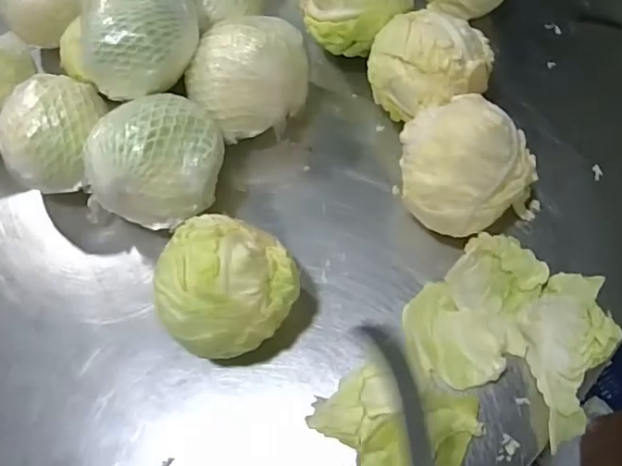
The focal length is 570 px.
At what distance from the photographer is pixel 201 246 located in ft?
1.463

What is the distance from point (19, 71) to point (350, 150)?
40.1 cm

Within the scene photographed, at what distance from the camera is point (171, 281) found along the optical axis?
44.3cm

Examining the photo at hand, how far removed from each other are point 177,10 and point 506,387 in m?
0.482

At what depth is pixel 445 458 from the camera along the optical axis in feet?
1.509

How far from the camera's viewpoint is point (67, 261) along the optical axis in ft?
1.899

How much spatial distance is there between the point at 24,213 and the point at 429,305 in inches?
18.20

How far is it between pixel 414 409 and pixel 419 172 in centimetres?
26.0

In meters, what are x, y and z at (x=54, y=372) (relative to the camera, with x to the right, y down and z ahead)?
(-0.259, 0.140, 0.524)

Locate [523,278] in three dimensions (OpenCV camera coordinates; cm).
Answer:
(20.6, 3.7, 51.9)

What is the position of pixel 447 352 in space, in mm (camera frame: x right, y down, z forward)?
(127, 104, 500)

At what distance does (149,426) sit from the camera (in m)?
0.492

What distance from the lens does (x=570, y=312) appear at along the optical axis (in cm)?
49.7

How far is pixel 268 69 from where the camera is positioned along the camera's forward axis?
54.6 cm

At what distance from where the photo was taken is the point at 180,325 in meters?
0.438

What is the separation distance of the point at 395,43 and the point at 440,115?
0.101 m

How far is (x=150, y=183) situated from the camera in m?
0.490

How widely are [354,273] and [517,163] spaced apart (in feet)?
0.624
